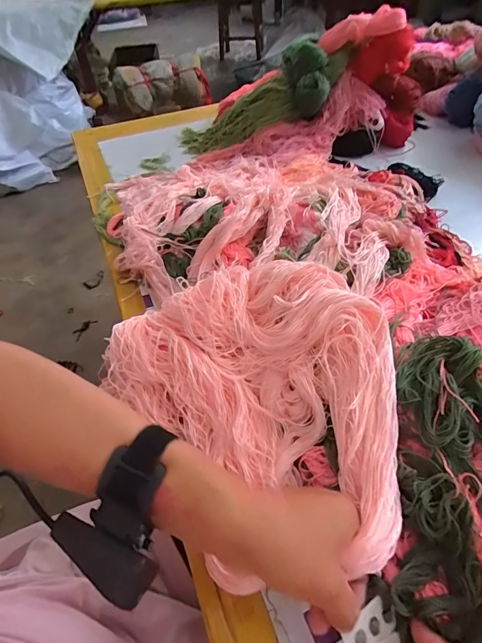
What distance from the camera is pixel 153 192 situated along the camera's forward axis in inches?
22.62

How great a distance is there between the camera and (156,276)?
0.505 meters

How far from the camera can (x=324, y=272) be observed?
0.392 meters

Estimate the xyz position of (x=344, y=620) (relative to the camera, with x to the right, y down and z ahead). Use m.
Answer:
(0.063, 0.183, 0.241)

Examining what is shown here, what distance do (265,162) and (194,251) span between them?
27.2cm

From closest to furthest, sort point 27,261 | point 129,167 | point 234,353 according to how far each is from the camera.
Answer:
1. point 234,353
2. point 129,167
3. point 27,261

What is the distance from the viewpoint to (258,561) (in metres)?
0.229

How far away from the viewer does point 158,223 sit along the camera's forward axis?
1.794 feet

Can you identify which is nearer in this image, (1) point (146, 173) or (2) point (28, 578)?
(2) point (28, 578)

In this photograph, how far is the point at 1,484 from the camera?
992 millimetres

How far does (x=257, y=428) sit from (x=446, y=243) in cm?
36.2

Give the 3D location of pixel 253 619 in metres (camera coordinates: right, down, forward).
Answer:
(0.009, 0.219, 0.288)

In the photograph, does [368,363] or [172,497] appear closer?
[172,497]

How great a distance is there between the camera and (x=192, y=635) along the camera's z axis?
0.352 metres

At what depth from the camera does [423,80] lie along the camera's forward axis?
87.1 centimetres

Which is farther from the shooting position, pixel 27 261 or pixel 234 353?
pixel 27 261

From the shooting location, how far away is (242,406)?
0.361m

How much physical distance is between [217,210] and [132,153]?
444mm

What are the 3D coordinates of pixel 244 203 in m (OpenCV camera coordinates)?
(0.005, -0.150, 0.499)

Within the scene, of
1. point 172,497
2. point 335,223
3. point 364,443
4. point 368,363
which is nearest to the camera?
point 172,497

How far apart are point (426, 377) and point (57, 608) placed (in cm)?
37.6

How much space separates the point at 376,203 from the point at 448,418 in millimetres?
313

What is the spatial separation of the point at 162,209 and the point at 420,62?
74.0 cm
